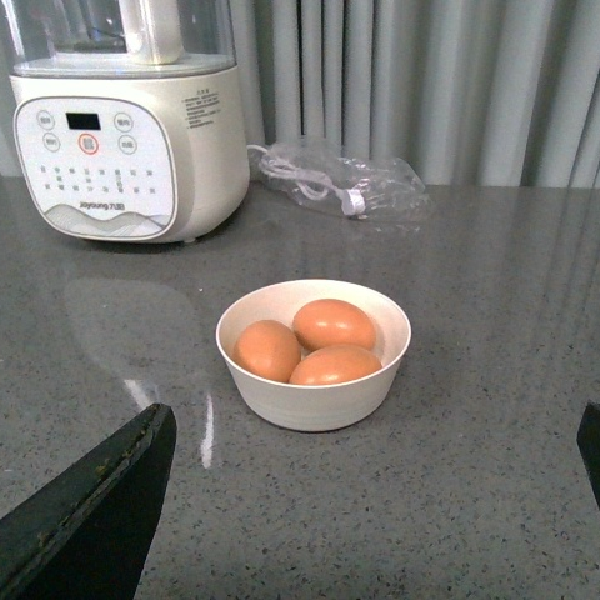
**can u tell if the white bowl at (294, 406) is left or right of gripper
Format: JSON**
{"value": "left"}

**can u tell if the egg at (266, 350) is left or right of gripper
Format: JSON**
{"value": "left"}

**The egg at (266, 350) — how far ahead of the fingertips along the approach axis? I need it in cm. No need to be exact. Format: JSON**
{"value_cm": 16}

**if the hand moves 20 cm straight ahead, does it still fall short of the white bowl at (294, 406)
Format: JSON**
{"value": false}

